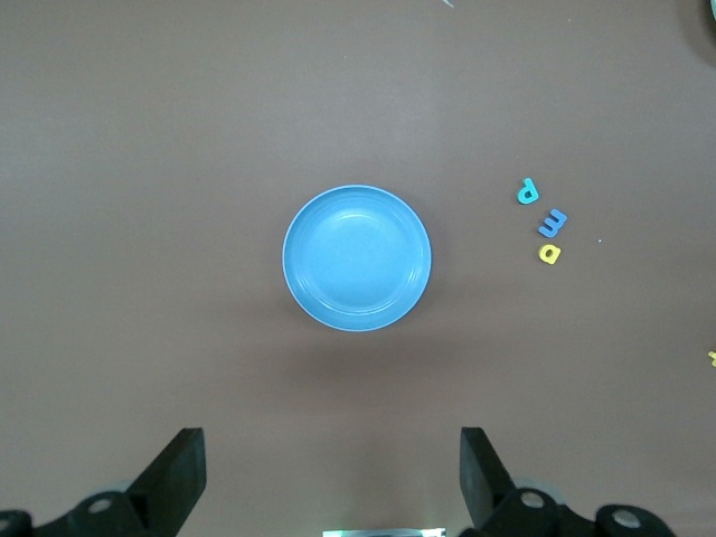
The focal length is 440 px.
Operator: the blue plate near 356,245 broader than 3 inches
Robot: yes
